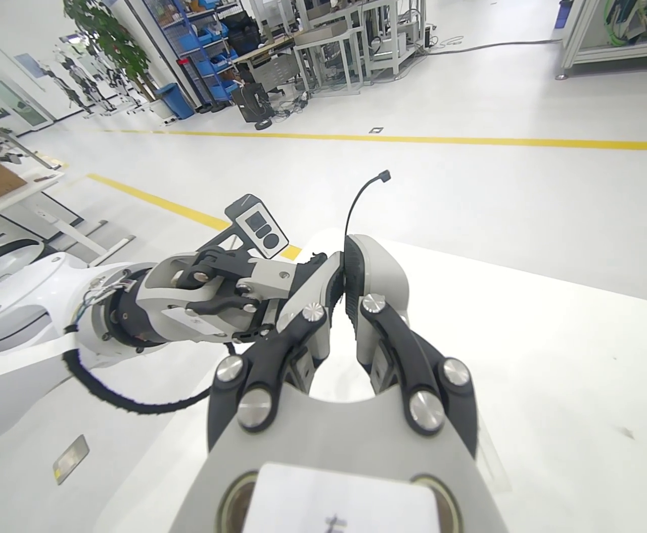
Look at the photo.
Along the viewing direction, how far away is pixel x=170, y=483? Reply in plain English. That's 29.7 cm.
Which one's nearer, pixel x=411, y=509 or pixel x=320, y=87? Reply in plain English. That's pixel x=411, y=509.
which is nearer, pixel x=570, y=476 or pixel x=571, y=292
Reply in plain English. That's pixel x=570, y=476.
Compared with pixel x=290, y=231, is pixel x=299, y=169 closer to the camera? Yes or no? no
